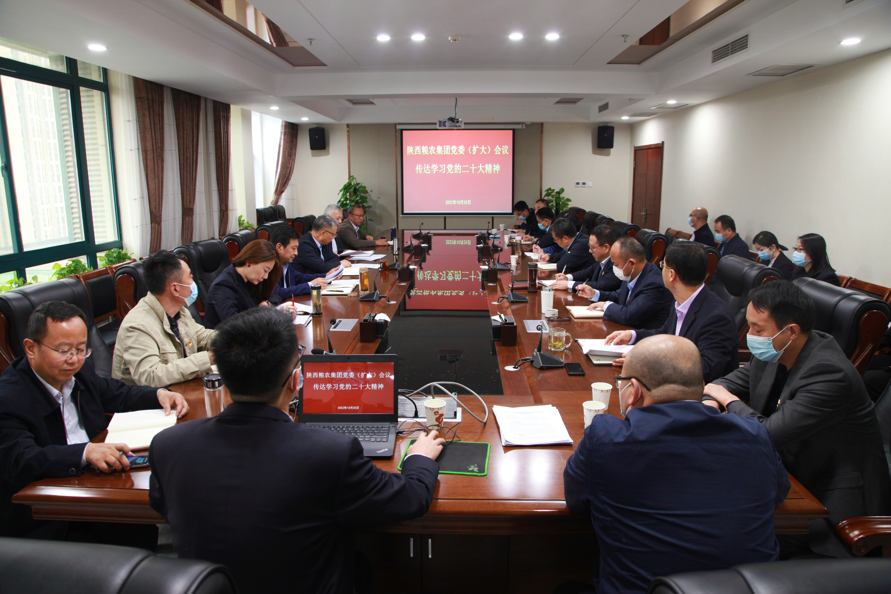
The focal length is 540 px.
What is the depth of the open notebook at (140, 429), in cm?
168.7
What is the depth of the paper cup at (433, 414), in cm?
165.7
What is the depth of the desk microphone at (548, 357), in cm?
230.3
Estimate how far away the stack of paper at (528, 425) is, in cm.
169.2
